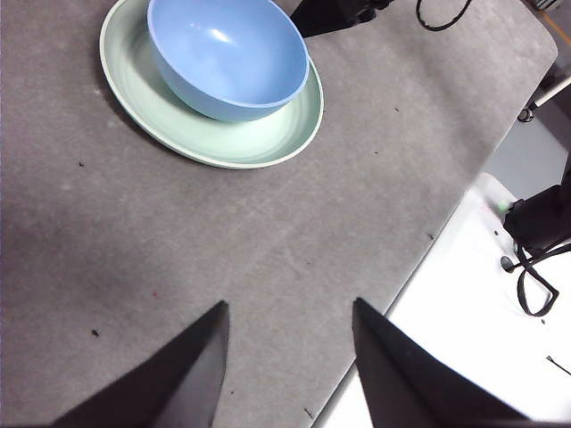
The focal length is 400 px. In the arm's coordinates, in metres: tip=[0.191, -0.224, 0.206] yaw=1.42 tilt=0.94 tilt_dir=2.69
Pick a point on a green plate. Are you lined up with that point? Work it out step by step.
Green plate: at (266, 142)
Going straight down, the gripper lands at: (191, 387)
Offset right in the image ≈ 0.040 m
Offset up in the image ≈ 0.209 m
Image right, in the arm's axes = (cos(yaw), sin(yaw)) = (cos(1.42), sin(1.42)) = (0.150, 0.989)
Image up, in the arm's axes = (-sin(yaw), cos(yaw)) = (-0.989, 0.150)
Move = offset right × image right + offset up × image up = 0.040 × (0.150, 0.989) + 0.209 × (-0.989, 0.150) = (-0.201, 0.071) m
Goal = tip + move = (0.191, -0.224) + (-0.201, 0.071) = (-0.010, -0.153) m
Length of the move = √((-0.201)² + 0.071²) = 0.213 m
Lined up (within 0.02 m)? 0.213 ≥ 0.02, so no
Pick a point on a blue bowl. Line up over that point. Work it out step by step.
Blue bowl: at (233, 58)
Going straight down, the gripper lands at: (191, 387)
Offset right in the image ≈ 0.001 m
Offset up in the image ≈ 0.295 m
Image right, in the arm's axes = (cos(yaw), sin(yaw)) = (cos(1.42), sin(1.42)) = (0.150, 0.989)
Image up, in the arm's axes = (-sin(yaw), cos(yaw)) = (-0.989, 0.150)
Move = offset right × image right + offset up × image up = 0.001 × (0.150, 0.989) + 0.295 × (-0.989, 0.150) = (-0.292, 0.045) m
Goal = tip + move = (0.191, -0.224) + (-0.292, 0.045) = (-0.101, -0.179) m
Length of the move = √((-0.292)² + 0.045²) = 0.295 m
Lined up before moving (within 0.02 m)? 0.295 ≥ 0.02, so no
